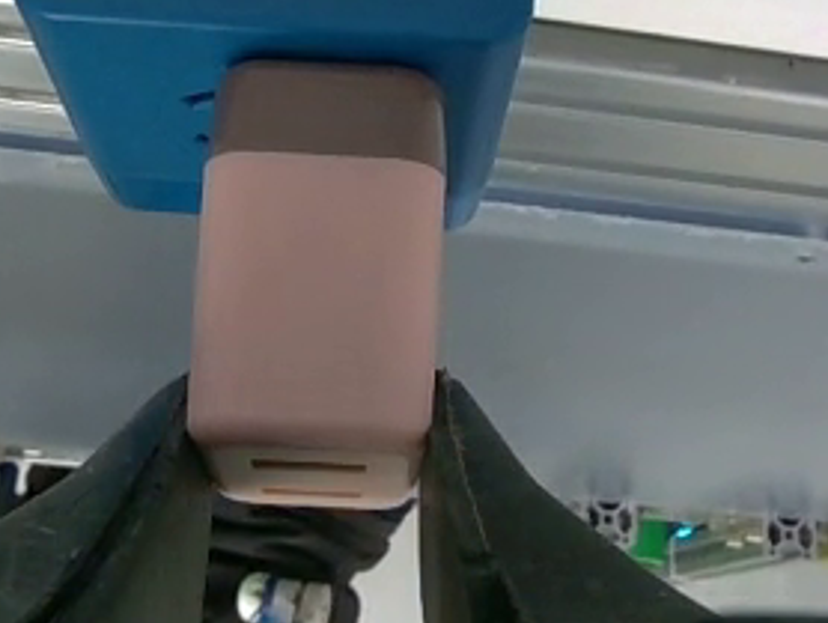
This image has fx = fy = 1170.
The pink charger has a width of 0.027m.
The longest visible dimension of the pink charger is 0.053m.
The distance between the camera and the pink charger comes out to 0.129m.
